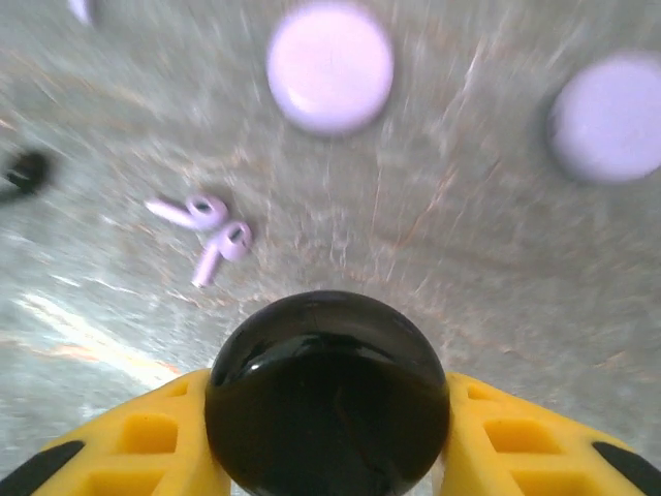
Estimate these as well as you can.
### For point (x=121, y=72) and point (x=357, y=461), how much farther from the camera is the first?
96 mm.

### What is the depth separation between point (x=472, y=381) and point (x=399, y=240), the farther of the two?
89 mm.

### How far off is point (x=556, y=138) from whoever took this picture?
164 mm.

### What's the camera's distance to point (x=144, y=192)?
169 mm.

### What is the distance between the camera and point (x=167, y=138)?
169 mm.

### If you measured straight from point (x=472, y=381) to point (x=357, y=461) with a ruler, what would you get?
29 mm.

